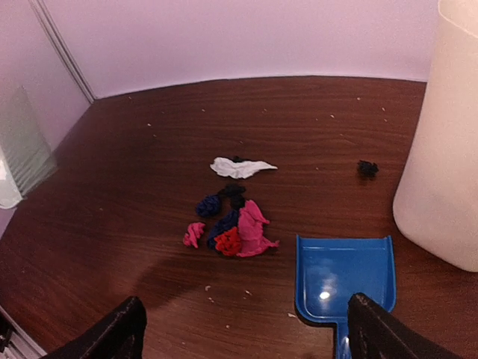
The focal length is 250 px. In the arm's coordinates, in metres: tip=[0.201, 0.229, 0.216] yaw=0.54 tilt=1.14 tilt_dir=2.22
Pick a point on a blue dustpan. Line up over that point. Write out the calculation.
Blue dustpan: pixel (336, 268)
Spot straight below the gripper: (288, 342)
Gap right in the image ≈ 0.066 m
Gap up in the image ≈ 0.081 m
Image right, in the arm's axes = (cos(yaw), sin(yaw)) = (cos(0.54), sin(0.54)) = (0.858, 0.514)
Image up, in the arm's axes = (-sin(yaw), cos(yaw)) = (-0.514, 0.858)
Move = gap right × image right + gap up × image up = 0.066 × (0.858, 0.514) + 0.081 × (-0.514, 0.858) = (0.015, 0.103) m
Target = tip + move = (0.201, 0.229) + (0.015, 0.103) = (0.216, 0.332) m
Distance to move = √(0.015² + 0.103²) = 0.104 m
Lined up before the move (within 0.02 m)? 0.104 ≥ 0.02, so no
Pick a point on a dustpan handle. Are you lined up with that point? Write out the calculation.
Dustpan handle: pixel (342, 349)
Spot straight below the gripper: (288, 342)
Gap right in the image ≈ 0.058 m
Gap up in the image ≈ -0.018 m
Image right, in the arm's axes = (cos(yaw), sin(yaw)) = (cos(0.54), sin(0.54)) = (0.858, 0.514)
Image up, in the arm's axes = (-sin(yaw), cos(yaw)) = (-0.514, 0.858)
Move = gap right × image right + gap up × image up = 0.058 × (0.858, 0.514) + (-0.018) × (-0.514, 0.858) = (0.059, 0.014) m
Target = tip + move = (0.201, 0.229) + (0.059, 0.014) = (0.260, 0.243) m
Distance to move = √(0.059² + 0.014²) = 0.061 m
Lined up (within 0.02 m)? 0.061 ≥ 0.02, so no
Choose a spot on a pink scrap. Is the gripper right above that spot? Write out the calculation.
Pink scrap: pixel (255, 242)
Spot straight below the gripper: (288, 342)
Gap right in the image ≈ -0.032 m
Gap up in the image ≈ 0.126 m
Image right, in the arm's axes = (cos(yaw), sin(yaw)) = (cos(0.54), sin(0.54)) = (0.858, 0.514)
Image up, in the arm's axes = (-sin(yaw), cos(yaw)) = (-0.514, 0.858)
Move = gap right × image right + gap up × image up = -0.032 × (0.858, 0.514) + 0.126 × (-0.514, 0.858) = (-0.092, 0.092) m
Target = tip + move = (0.201, 0.229) + (-0.092, 0.092) = (0.109, 0.321) m
Distance to move = √((-0.092)² + 0.092²) = 0.130 m
Lined up (within 0.02 m)? 0.130 ≥ 0.02, so no
